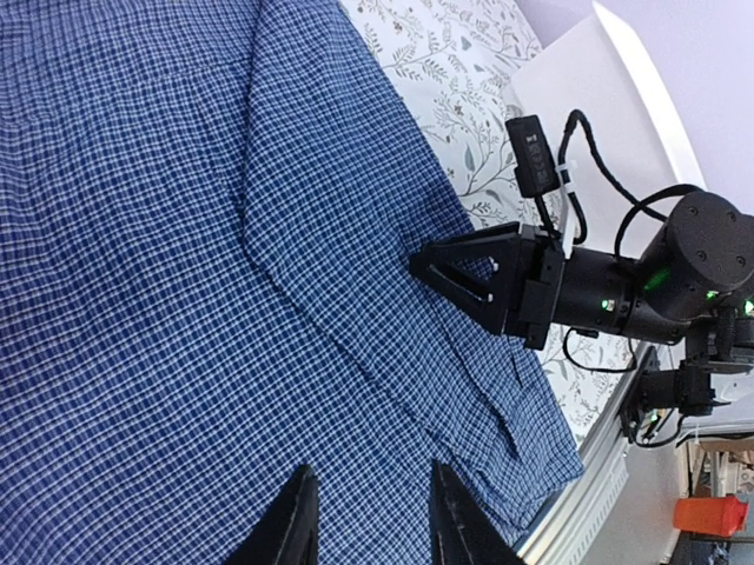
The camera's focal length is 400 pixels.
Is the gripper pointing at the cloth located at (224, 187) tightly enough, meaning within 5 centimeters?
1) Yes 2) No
2)
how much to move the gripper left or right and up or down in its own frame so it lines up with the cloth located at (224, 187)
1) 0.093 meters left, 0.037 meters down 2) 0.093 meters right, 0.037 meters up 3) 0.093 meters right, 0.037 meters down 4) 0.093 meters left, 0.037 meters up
4)
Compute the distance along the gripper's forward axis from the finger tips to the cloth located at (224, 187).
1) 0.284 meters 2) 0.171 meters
2)
